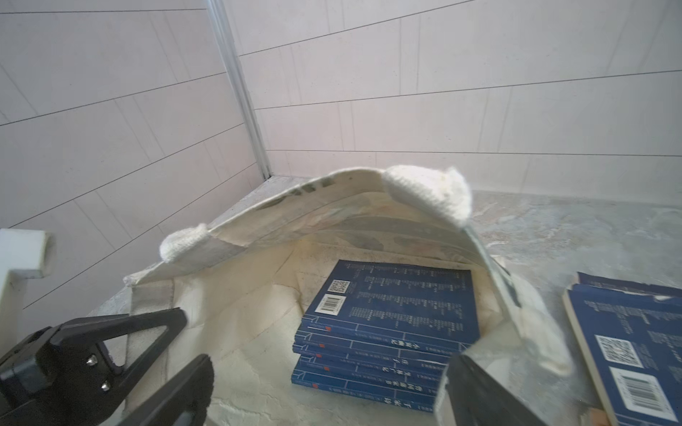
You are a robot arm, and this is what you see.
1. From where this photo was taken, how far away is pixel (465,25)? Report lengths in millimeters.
462 millimeters
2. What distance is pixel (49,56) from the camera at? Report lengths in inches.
15.8 inches
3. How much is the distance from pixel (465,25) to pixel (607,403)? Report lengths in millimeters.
531 millimeters
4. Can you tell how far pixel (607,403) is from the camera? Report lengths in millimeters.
213 millimeters
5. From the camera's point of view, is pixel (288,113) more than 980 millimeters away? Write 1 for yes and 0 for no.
0
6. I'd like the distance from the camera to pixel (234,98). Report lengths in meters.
0.719 meters
